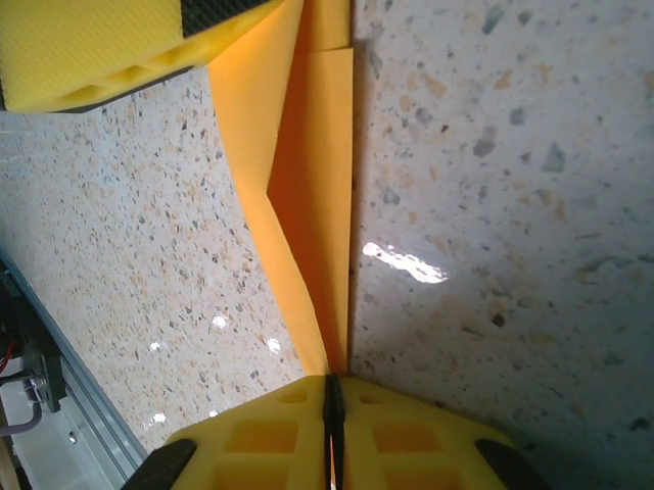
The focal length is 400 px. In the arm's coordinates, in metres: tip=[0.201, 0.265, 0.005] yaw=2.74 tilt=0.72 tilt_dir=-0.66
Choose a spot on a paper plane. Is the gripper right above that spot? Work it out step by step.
Paper plane: at (307, 204)
Spot straight below the gripper: (338, 394)
Gap right in the image ≈ -0.007 m
Gap up in the image ≈ 0.045 m
Image right, in the arm's axes = (cos(yaw), sin(yaw)) = (cos(2.74), sin(2.74)) = (-0.920, 0.391)
Image up, in the arm's axes = (-sin(yaw), cos(yaw)) = (-0.391, -0.920)
Move = gap right · image right + gap up · image up = -0.007 · (-0.920, 0.391) + 0.045 · (-0.391, -0.920) = (-0.011, -0.044) m
New position = tip + move = (0.201, 0.265) + (-0.011, -0.044) = (0.190, 0.221) m
Length of the move = √((-0.011)² + (-0.044)²) = 0.045 m
Lined up (within 0.02 m)? 0.045 ≥ 0.02, so no
